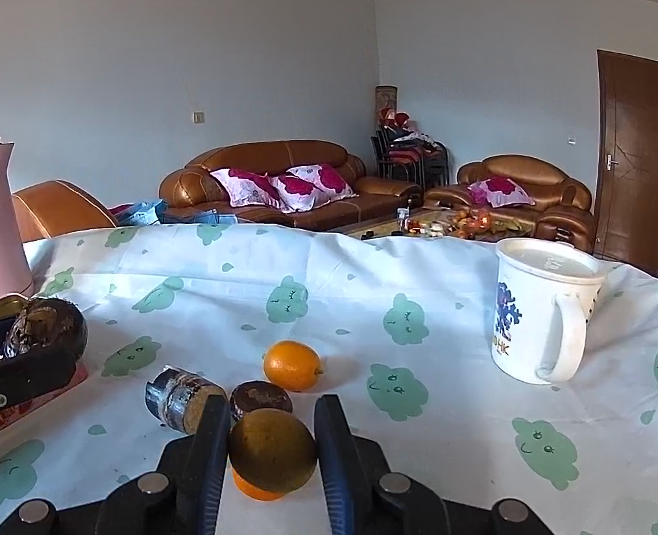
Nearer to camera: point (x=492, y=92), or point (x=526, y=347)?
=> That's point (x=526, y=347).
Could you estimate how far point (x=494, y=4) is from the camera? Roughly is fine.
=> Looks like 3.3 m.
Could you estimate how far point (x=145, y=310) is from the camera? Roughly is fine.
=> It's about 0.4 m away.
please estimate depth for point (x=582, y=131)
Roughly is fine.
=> That's 3.2 m.
